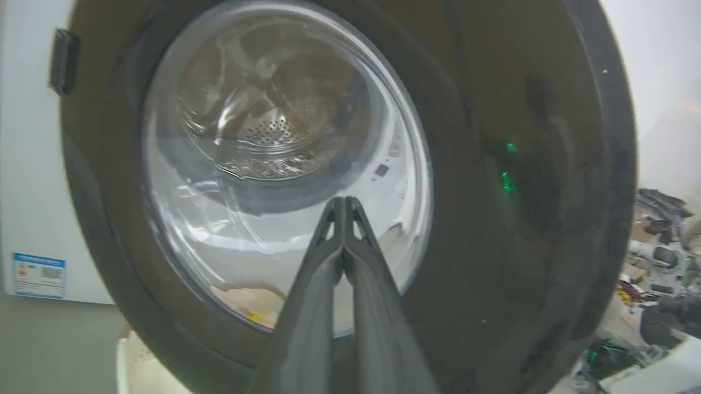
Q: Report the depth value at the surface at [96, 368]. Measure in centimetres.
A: Looks like 42.8 centimetres.
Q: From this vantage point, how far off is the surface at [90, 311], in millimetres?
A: I'd say 485 millimetres.
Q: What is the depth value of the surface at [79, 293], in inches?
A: 18.1 inches from the camera.
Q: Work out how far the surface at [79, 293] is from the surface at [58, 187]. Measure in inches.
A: They're about 9.4 inches apart.
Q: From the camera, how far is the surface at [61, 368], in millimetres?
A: That's 402 millimetres.
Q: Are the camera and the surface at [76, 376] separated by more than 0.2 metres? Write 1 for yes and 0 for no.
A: 1
